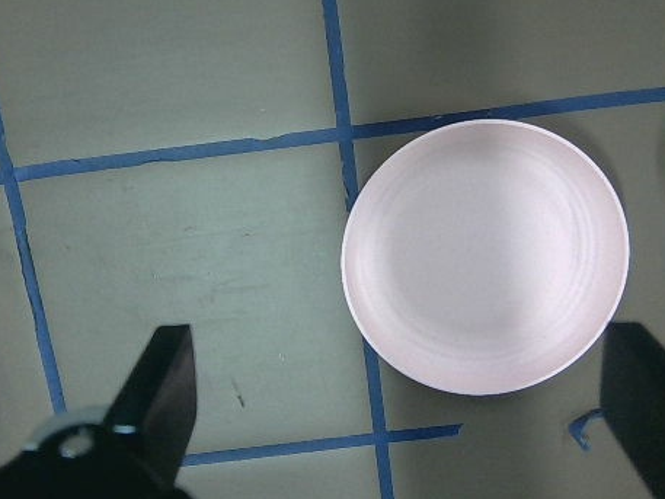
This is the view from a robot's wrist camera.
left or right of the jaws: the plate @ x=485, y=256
The plate @ x=485, y=256? right.

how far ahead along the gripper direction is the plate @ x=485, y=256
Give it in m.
The plate @ x=485, y=256: 0.324 m.

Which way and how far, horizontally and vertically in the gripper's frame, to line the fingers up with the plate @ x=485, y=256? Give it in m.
The gripper should go 0.080 m right and 0.087 m down.

